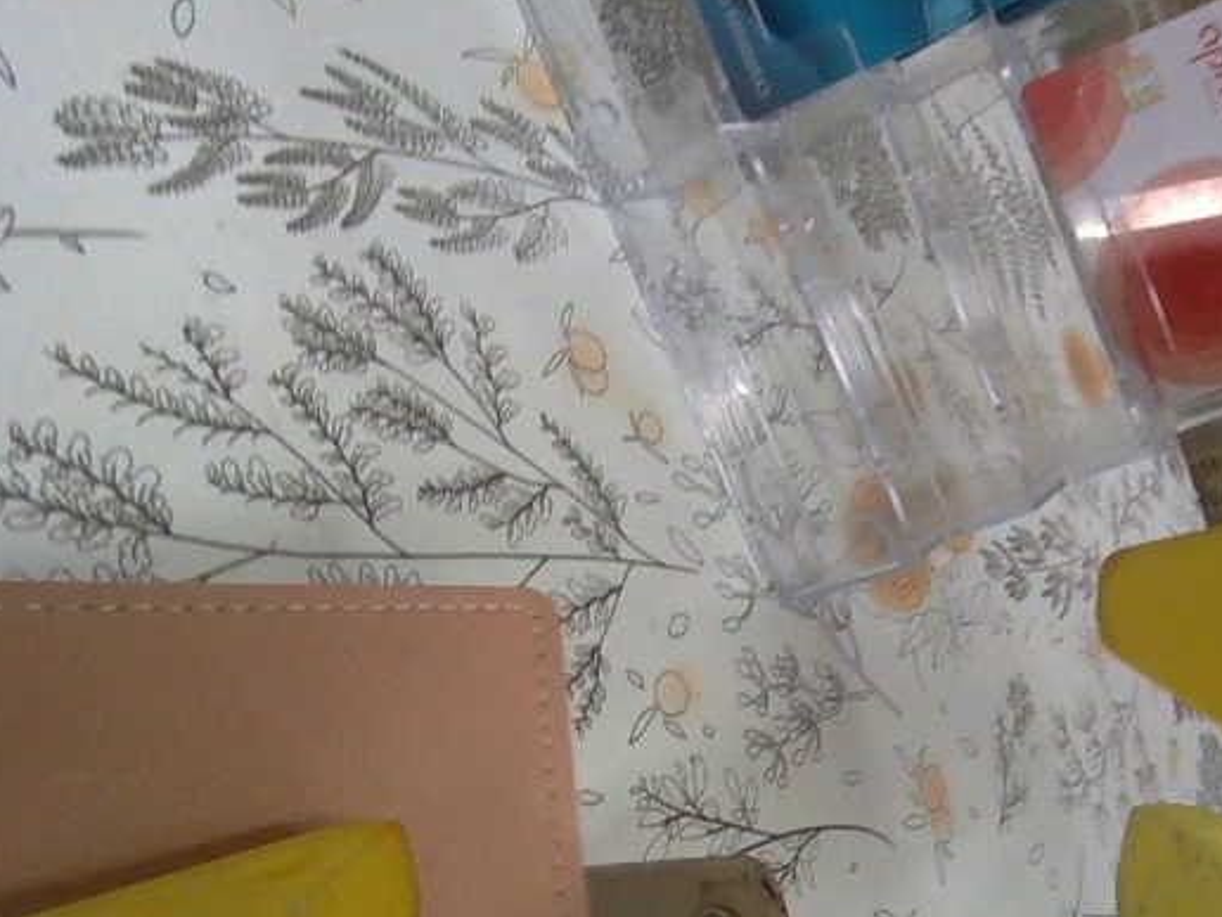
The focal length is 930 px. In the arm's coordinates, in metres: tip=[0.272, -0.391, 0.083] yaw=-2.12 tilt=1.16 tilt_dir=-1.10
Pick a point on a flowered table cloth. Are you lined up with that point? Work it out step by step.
Flowered table cloth: at (318, 330)
Where the gripper would land if it went straight down: (570, 879)
Gap right in the image ≈ -0.032 m
Gap up in the image ≈ 0.080 m
Image right, in the arm's axes = (cos(yaw), sin(yaw)) = (cos(-2.12), sin(-2.12)) = (-0.522, -0.853)
Image up, in the arm's axes = (-sin(yaw), cos(yaw)) = (0.853, -0.522)
Move = gap right * image right + gap up * image up = -0.032 * (-0.522, -0.853) + 0.080 * (0.853, -0.522) = (0.085, -0.014) m
New position = tip + move = (0.272, -0.391) + (0.085, -0.014) = (0.357, -0.405) m
Length of the move = sqrt(0.085^2 + (-0.014)^2) = 0.086 m
Lined up (within 0.02 m)? 0.086 >= 0.02, so no
